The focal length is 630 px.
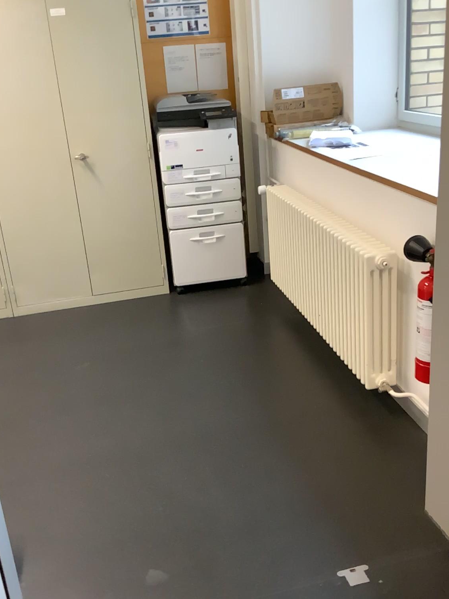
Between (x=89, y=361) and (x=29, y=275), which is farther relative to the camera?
(x=29, y=275)

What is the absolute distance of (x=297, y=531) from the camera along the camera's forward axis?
209 centimetres

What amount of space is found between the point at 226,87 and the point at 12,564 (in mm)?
3324

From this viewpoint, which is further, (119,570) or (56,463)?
(56,463)

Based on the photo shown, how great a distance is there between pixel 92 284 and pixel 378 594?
2.77 m

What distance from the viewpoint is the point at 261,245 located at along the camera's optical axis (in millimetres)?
4282

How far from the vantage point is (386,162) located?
2882 millimetres

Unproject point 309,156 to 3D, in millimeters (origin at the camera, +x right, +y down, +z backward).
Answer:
(448, -752, -3290)

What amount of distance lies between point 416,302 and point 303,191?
56.0 inches

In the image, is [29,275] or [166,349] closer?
[166,349]

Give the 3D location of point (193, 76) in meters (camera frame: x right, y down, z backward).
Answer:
(-0.21, -1.53, -4.26)

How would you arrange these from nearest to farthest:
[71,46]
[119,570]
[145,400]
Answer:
[119,570], [145,400], [71,46]

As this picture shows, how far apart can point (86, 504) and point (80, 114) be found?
7.66ft

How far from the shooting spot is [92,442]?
2.67 m

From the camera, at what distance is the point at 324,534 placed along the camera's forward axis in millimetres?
2069

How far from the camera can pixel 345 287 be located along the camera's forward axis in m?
2.77

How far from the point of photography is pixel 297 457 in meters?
2.46

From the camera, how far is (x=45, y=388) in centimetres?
312

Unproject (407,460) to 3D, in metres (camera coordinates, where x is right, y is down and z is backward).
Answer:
(0.68, 0.60, -2.38)

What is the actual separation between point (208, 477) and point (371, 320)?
2.97 ft

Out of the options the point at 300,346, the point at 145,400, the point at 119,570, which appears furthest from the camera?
the point at 300,346

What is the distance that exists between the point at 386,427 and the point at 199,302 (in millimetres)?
1721

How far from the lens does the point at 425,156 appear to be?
293 cm
